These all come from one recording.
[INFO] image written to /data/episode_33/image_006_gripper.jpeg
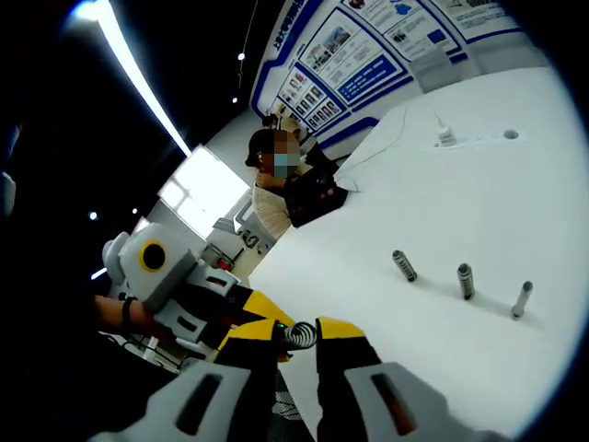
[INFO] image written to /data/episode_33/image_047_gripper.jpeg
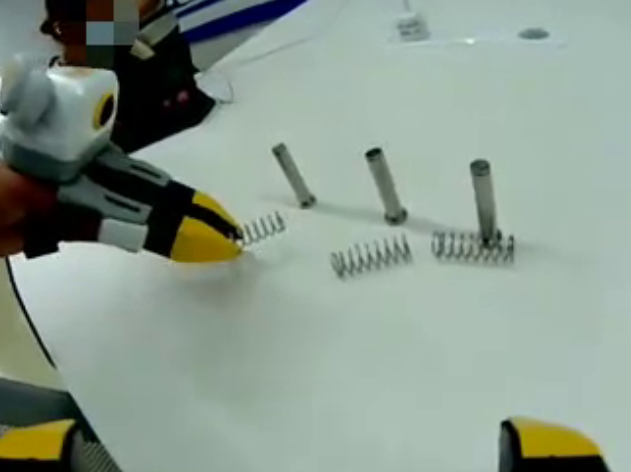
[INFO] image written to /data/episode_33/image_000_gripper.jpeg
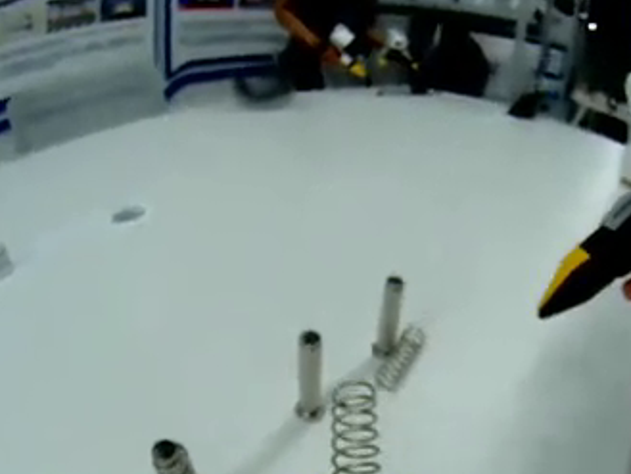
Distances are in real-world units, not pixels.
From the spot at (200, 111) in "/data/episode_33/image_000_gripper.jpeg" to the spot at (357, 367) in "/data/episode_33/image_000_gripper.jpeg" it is 0.95 m.
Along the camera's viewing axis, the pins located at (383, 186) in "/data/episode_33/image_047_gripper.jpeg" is 0.27 m out.
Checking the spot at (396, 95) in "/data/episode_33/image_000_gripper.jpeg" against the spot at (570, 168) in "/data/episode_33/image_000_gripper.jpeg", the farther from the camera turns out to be the spot at (396, 95) in "/data/episode_33/image_000_gripper.jpeg".
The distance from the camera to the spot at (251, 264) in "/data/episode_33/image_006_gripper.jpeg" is 3.33 m.
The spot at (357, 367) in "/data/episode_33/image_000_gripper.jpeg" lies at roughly 0.25 m from the camera.
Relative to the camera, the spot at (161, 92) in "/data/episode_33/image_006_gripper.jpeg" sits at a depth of 1.84 m.
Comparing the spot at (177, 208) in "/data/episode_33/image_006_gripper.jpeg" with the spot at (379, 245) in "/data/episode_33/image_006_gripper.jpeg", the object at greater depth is the spot at (177, 208) in "/data/episode_33/image_006_gripper.jpeg".
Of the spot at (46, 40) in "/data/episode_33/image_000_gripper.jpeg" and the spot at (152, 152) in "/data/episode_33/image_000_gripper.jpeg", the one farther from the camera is the spot at (46, 40) in "/data/episode_33/image_000_gripper.jpeg".
